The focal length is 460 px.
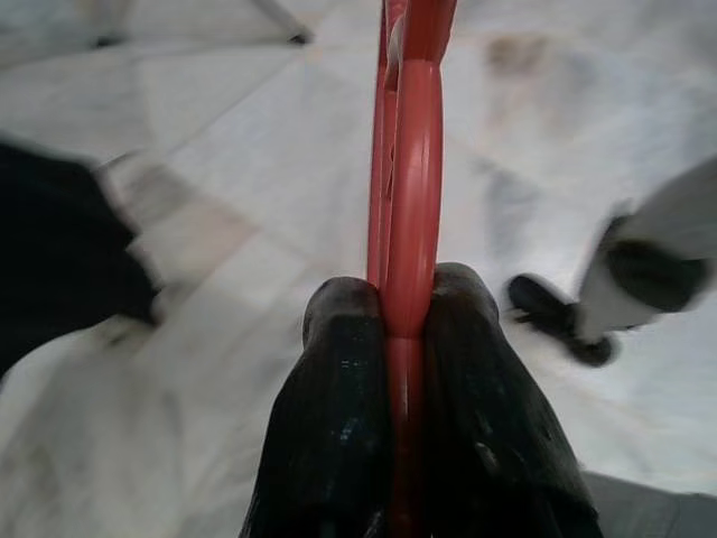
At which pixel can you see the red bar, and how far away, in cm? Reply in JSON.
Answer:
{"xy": [411, 168], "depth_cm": 7.5}

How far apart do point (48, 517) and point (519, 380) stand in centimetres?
99.2

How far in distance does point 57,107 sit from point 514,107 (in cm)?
86.8

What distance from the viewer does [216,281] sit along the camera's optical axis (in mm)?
802

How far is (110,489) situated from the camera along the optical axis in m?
0.77

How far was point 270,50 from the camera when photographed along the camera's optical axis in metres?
0.87

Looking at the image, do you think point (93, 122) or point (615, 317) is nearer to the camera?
point (615, 317)

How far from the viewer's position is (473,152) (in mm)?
812

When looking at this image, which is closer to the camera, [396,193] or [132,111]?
[396,193]

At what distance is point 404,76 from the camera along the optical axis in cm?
8.0

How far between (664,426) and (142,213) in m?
0.92

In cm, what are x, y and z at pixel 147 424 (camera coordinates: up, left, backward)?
(-26.8, 36.8, -77.8)

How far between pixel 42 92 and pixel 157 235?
383 mm

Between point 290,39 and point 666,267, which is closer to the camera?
point 666,267

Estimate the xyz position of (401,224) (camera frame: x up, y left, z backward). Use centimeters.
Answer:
(0.7, -0.7, -7.4)

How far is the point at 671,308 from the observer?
0.34 metres

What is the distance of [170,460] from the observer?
2.468 feet

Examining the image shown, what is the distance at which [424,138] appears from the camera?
0.252 feet
